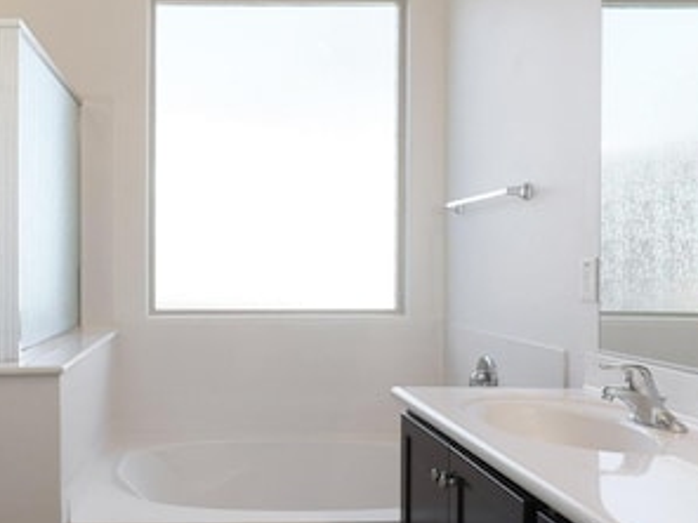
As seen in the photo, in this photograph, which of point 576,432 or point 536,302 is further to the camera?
point 536,302

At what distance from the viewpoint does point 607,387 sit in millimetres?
1922

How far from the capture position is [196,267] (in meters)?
3.02

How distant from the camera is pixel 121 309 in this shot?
111 inches

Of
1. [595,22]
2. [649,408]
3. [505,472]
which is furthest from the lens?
[595,22]

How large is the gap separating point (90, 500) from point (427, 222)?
1.85 meters

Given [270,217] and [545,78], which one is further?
[270,217]

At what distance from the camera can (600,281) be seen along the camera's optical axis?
199 cm

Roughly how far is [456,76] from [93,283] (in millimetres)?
1798

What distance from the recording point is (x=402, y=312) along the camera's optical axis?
316 centimetres

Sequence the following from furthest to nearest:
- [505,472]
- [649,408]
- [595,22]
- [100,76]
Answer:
[100,76] > [595,22] > [649,408] > [505,472]

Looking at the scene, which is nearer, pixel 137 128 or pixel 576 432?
pixel 576 432

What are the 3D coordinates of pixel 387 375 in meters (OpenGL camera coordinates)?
(0.15, -0.51, -3.10)

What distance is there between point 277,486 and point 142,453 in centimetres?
60

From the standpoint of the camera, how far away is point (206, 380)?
2.91 metres

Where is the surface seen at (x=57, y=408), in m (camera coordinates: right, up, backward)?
(-0.84, -0.43, -1.81)

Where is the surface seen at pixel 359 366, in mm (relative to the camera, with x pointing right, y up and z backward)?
(23, -468, -3070)

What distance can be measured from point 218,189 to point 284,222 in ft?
1.13

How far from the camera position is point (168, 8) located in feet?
9.84

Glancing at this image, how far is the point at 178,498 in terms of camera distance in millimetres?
2671

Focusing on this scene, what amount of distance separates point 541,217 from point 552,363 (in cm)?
46

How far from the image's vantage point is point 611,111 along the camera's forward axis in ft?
6.40

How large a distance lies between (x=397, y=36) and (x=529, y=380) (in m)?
1.70
